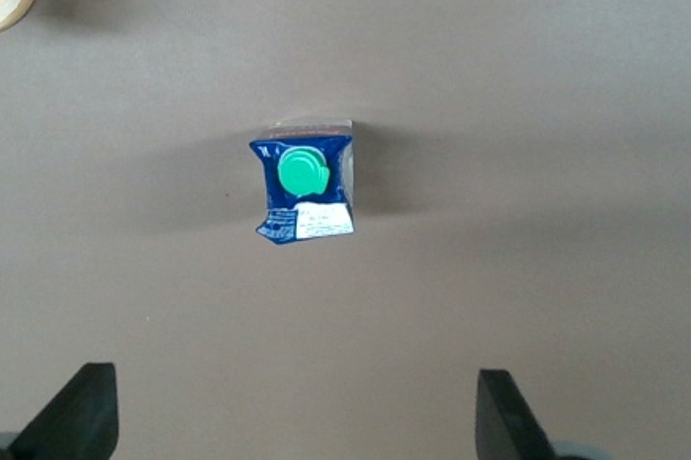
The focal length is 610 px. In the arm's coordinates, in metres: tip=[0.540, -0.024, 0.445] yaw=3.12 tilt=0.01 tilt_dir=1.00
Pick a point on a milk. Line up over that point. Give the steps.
Milk: at (308, 185)
Spot straight below the gripper: (324, 228)
Offset right in the picture ≈ -0.010 m
Offset up in the picture ≈ 0.030 m
Picture right, in the arm's axes = (cos(yaw), sin(yaw)) = (cos(3.12), sin(3.12)) = (-1.000, 0.022)
Picture up, in the arm's axes = (-sin(yaw), cos(yaw)) = (-0.022, -1.000)
Move = offset right × picture right + offset up × picture up = -0.010 × (-1.000, 0.022) + 0.030 × (-0.022, -1.000) = (0.009, -0.030) m
New position = tip + move = (0.540, -0.024) + (0.009, -0.030) = (0.549, -0.054) m
Length of the move = √(0.009² + (-0.030)²) = 0.031 m
Lined up already (within 0.02 m)? 0.031 ≥ 0.02, so no
